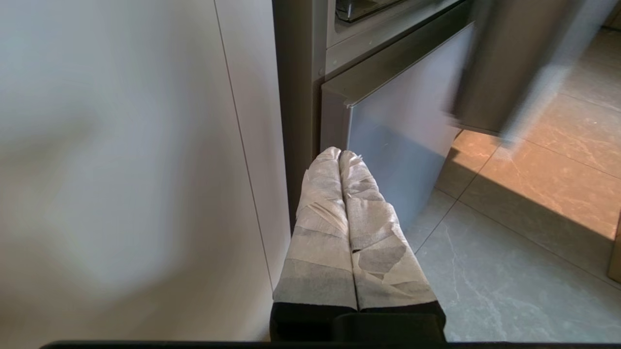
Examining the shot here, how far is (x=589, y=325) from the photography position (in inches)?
39.67

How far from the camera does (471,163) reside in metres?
1.48

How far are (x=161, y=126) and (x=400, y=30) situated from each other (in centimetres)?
41.6

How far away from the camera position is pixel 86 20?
21.0 centimetres

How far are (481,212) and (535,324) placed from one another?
437mm

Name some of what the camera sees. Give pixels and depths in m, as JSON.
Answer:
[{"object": "white cabinet", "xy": [122, 169], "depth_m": 0.285}]

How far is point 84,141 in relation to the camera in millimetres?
248

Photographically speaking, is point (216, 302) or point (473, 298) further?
point (473, 298)

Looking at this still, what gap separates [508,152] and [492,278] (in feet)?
2.35

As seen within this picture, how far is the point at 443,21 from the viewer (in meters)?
0.58

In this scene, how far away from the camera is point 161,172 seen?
1.047 feet

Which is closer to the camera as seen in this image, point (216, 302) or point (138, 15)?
point (138, 15)

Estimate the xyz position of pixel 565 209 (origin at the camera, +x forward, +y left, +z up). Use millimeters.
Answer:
(1310, -1073, -133)

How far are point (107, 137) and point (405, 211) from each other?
849mm

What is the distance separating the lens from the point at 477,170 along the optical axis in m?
1.45

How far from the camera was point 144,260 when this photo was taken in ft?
1.19

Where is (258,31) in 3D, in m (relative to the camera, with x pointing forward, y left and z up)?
(0.323, 0.051, 0.149)
